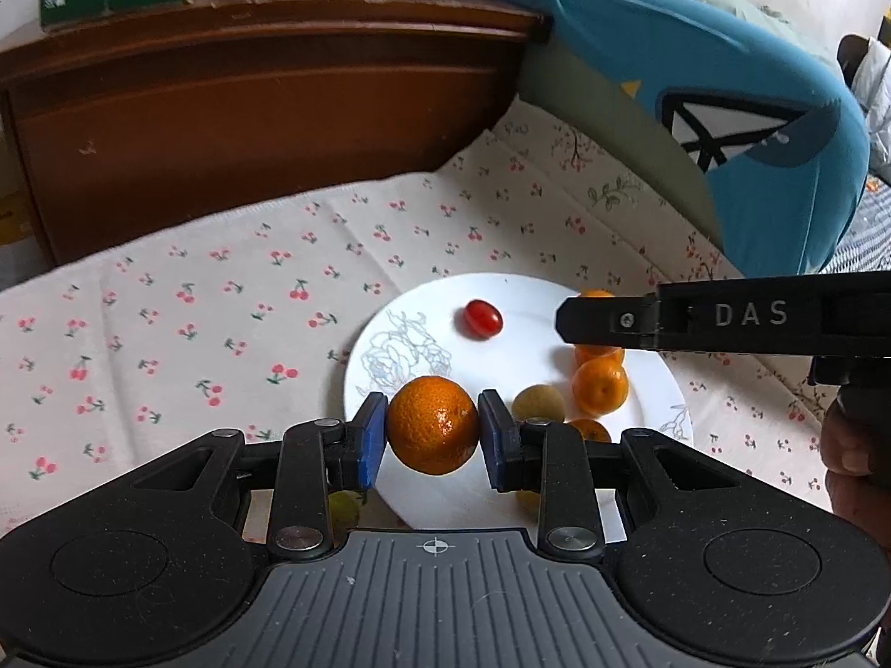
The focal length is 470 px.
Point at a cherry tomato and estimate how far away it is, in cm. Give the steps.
Pixel: (484, 318)
Endpoints: (467, 304), (497, 333)
Size in the image = sqrt((497 - 467)**2 + (333 - 304)**2) = 42 px
Physical size ~ 2.6 cm
Depth = focal length * physical size / size in the image = 470 * 2.6 / 42 = 29.1 cm
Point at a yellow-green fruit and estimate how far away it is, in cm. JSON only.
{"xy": [538, 403], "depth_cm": 23.1}
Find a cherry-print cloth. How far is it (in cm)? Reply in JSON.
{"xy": [217, 296], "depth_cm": 27.7}
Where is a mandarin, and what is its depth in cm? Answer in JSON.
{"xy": [600, 387], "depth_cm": 24.2}
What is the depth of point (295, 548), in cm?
5.7
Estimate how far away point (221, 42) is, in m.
0.273
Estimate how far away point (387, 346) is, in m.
0.263
